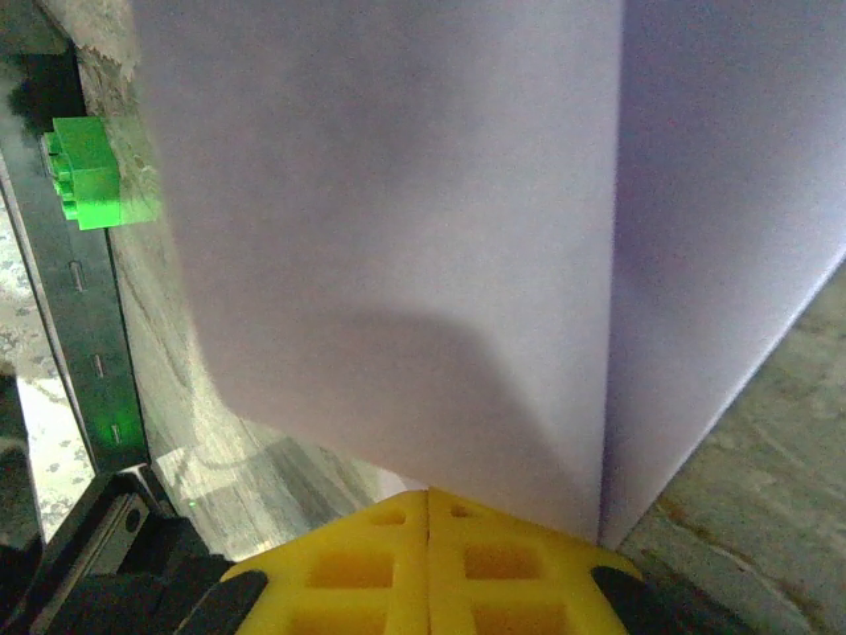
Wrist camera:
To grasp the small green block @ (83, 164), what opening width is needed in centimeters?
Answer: 2.9
